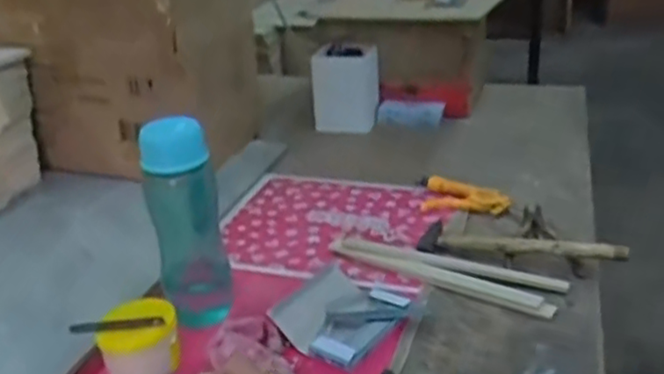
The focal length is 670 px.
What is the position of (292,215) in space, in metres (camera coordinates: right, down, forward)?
(-0.059, 0.042, 0.988)

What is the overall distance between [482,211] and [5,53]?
0.746 m

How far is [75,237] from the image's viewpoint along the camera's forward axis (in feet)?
3.051

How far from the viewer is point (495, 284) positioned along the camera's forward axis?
78.5 centimetres

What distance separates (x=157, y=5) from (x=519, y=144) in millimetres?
670

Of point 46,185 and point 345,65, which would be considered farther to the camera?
point 345,65

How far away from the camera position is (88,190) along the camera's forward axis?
1.071 metres

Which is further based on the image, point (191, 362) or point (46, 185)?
point (46, 185)

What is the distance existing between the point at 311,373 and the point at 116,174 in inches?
23.68

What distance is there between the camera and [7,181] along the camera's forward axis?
3.379 ft

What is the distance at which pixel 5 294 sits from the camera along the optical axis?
2.691 ft

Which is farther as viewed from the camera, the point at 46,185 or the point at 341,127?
the point at 341,127

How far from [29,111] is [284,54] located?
1207mm

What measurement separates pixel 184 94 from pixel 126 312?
0.416m

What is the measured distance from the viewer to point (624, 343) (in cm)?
160.7

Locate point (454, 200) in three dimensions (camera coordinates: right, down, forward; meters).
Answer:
(0.180, 0.020, 0.983)

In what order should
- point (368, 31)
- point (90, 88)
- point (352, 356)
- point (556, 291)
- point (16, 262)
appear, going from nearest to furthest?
point (352, 356) < point (556, 291) < point (16, 262) < point (90, 88) < point (368, 31)

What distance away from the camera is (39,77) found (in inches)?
42.23

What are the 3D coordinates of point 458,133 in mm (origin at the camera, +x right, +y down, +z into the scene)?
(244, -105, 1296)

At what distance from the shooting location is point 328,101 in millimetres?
1314

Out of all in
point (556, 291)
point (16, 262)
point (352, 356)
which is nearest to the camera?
point (352, 356)

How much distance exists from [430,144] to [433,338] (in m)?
0.661

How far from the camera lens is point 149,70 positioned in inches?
39.16
